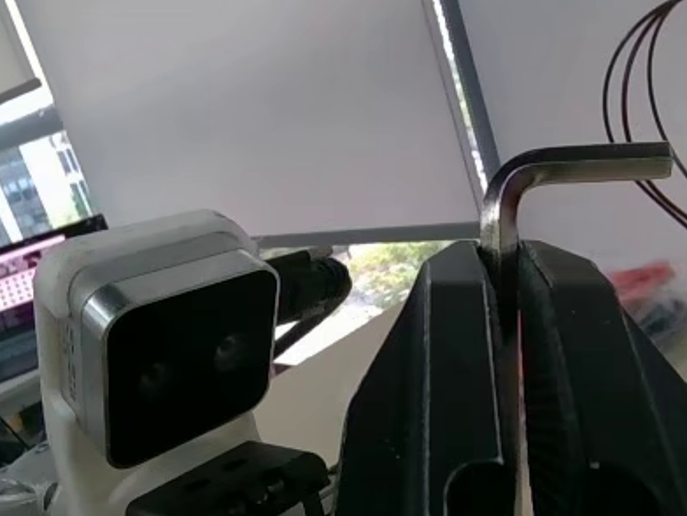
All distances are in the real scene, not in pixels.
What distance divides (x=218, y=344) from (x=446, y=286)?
9.6 cm

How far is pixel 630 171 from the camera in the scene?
0.100 m

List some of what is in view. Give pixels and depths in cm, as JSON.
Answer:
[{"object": "loose hex key", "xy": [556, 171], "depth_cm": 9.8}]

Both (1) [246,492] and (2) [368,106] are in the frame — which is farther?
(2) [368,106]

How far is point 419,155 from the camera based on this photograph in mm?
949

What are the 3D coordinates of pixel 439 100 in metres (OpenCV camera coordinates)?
(0.125, -0.204, 0.885)

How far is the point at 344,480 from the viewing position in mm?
63

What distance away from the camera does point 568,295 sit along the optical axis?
0.250 feet

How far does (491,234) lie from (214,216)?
0.306 ft

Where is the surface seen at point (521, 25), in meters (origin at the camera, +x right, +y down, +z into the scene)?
(0.199, -0.260, 0.748)

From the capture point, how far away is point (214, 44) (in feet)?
3.768

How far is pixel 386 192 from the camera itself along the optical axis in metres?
1.028

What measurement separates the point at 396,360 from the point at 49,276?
0.100m

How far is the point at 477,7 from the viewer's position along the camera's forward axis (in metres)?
0.782

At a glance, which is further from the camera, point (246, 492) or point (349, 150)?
point (349, 150)

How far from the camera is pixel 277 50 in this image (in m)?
1.051

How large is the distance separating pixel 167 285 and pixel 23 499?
0.338 ft

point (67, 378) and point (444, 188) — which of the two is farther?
point (444, 188)
